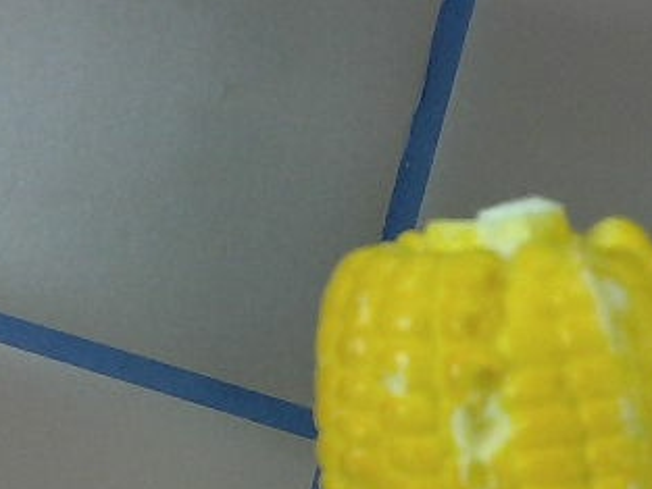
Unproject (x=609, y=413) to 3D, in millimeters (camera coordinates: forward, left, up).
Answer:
(109, -33, -19)

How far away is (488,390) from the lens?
0.111 m

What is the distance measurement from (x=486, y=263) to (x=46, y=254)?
0.904ft

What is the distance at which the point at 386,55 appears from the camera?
328mm

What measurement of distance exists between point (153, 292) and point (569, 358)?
263 mm

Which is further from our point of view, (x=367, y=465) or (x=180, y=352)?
(x=180, y=352)

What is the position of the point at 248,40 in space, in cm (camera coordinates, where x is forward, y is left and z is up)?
(33.9, 2.5, 6.8)

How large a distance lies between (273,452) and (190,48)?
0.470 feet

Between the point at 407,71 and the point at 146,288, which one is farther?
the point at 146,288

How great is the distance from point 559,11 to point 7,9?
187 mm

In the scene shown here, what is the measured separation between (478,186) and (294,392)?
98 mm

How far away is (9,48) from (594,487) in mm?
302

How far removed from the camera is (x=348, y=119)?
334 millimetres

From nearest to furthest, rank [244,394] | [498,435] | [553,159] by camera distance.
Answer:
[498,435]
[553,159]
[244,394]

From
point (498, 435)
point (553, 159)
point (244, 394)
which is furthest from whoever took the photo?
point (244, 394)

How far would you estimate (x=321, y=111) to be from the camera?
1.102 feet

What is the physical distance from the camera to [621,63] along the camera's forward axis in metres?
0.310

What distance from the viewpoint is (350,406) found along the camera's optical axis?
0.120 m

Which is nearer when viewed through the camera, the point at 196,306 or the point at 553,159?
the point at 553,159

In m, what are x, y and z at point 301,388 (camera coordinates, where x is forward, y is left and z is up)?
(0.348, 0.009, -0.051)

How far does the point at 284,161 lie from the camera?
34.1 cm

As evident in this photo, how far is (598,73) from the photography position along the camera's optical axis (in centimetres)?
31.2

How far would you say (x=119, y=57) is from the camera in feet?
1.149
